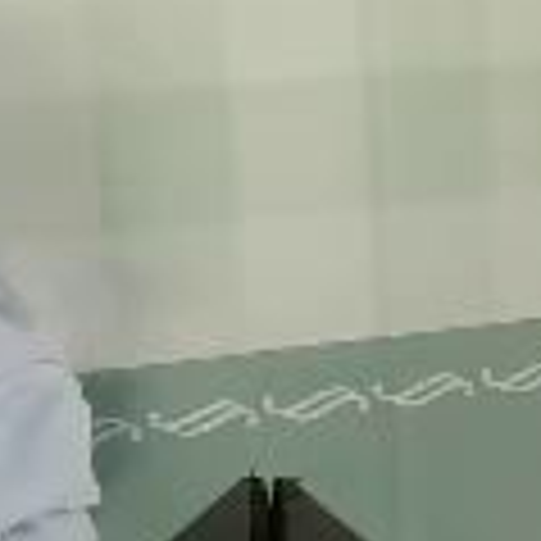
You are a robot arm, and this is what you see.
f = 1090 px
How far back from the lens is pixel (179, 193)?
The estimated depth of pixel (179, 193) from the camera is 32.2 centimetres.
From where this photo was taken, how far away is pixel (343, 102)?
The z-distance from the camera to pixel (343, 102) is 32.8 centimetres.
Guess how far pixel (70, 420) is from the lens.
Pixel (70, 420) sits 32.4 centimetres from the camera.
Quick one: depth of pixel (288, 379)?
In this image, the depth of pixel (288, 379) is roughly 33.6 centimetres.
